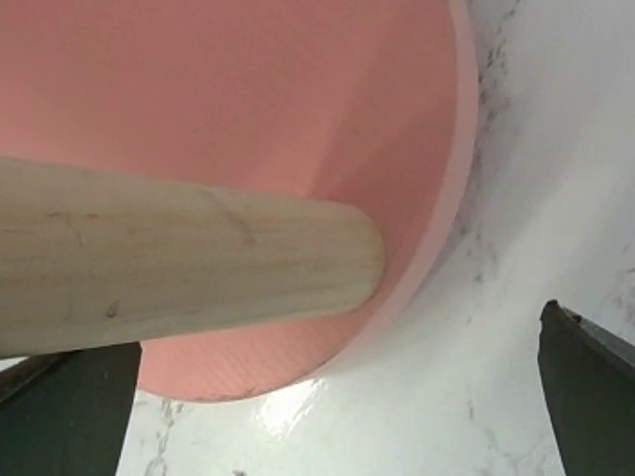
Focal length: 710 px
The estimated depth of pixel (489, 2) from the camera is 7.9 inches.
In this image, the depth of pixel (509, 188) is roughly 7.7 inches.
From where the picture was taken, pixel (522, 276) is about 7.6 inches away.
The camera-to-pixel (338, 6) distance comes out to 7.6 inches.
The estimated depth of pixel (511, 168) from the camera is 7.7 inches.
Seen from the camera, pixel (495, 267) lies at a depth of 7.8 inches.
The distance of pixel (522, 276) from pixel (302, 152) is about 2.8 inches.
